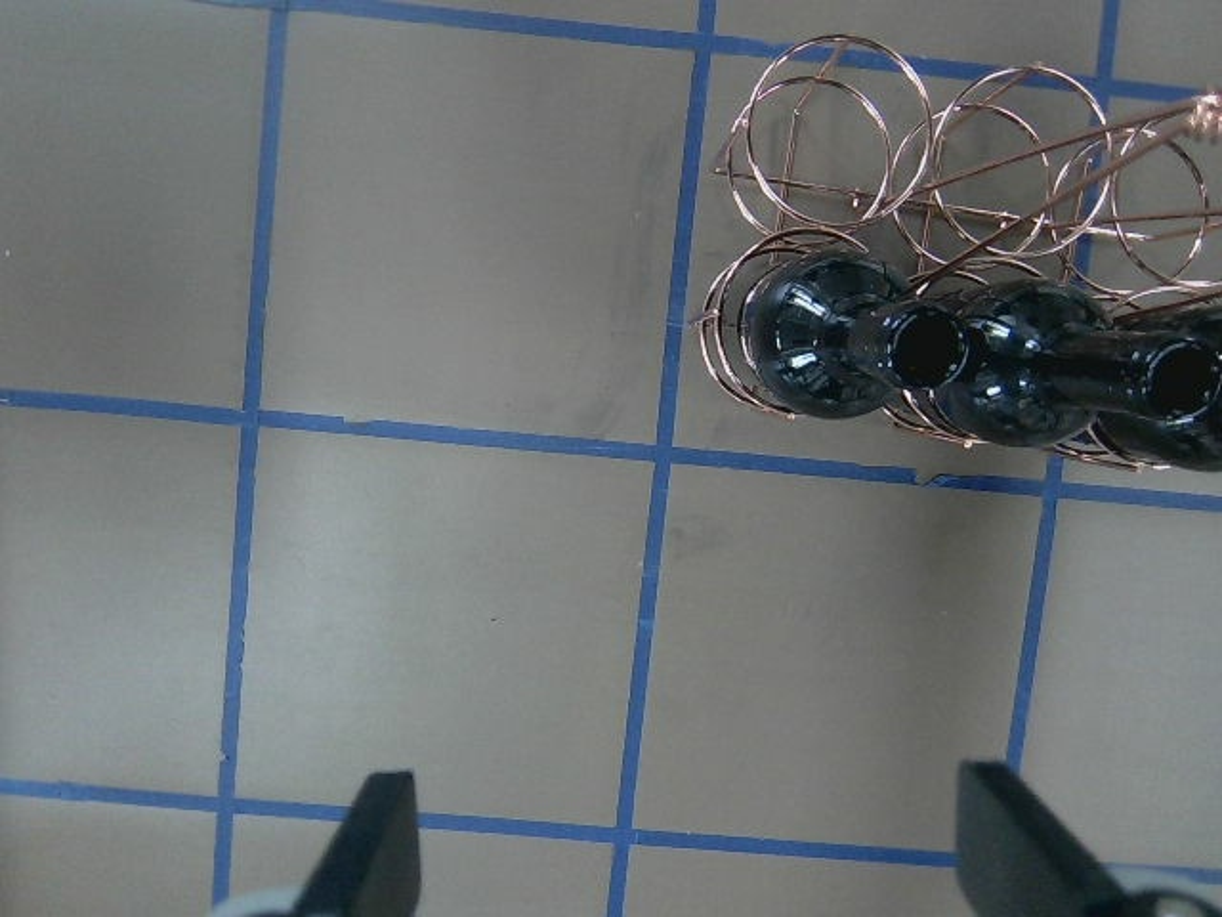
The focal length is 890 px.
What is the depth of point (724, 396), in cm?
52.7
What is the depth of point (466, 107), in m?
0.51
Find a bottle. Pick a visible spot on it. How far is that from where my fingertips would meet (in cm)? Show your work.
Where the fingertips would meet: pixel (680, 778), depth ≈ 16.0 cm
Bottle: pixel (833, 342), depth ≈ 33.7 cm
Ahead = object depth − fingertip depth = 33.7 − 16.0 = 17.7 cm
Right of the fingertips ≈ 7.1 cm
Down from the fingertips ≈ -10.2 cm
Total distance = √(ahead² + right² + down²) = √(17.7² + 7.1² + (-10.2)²) = 21.6 cm
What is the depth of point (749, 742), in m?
0.55
